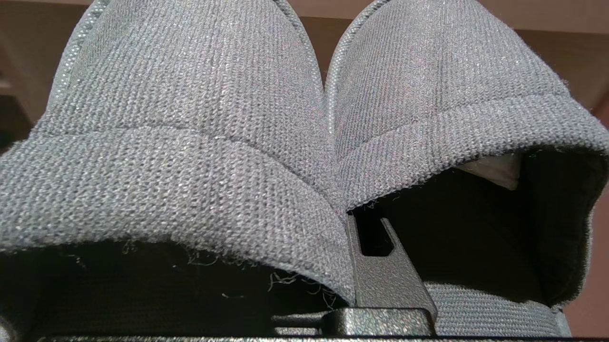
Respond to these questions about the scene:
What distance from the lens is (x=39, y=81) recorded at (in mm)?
673

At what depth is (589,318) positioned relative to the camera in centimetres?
59.2

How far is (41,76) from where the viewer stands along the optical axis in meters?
0.674

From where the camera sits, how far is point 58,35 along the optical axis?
707 millimetres

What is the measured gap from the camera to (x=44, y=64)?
2.229 feet
